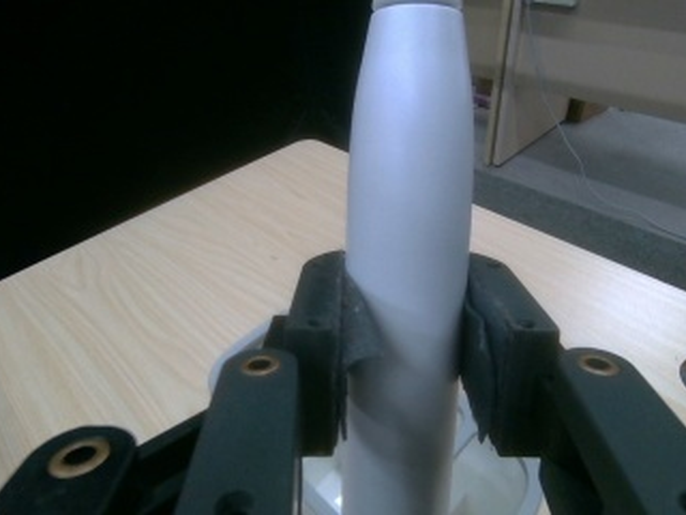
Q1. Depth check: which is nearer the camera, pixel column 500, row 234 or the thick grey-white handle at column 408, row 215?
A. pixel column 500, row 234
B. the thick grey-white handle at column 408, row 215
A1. B. the thick grey-white handle at column 408, row 215

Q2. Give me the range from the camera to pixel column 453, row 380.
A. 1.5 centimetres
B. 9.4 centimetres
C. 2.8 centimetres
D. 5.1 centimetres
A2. B. 9.4 centimetres

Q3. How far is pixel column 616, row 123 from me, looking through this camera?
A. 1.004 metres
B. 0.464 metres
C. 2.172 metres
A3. C. 2.172 metres

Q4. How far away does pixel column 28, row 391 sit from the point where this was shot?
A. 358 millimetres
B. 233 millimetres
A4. A. 358 millimetres

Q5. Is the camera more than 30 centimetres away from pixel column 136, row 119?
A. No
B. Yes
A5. B. Yes

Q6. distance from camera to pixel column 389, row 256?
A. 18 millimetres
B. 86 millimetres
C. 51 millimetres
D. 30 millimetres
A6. B. 86 millimetres

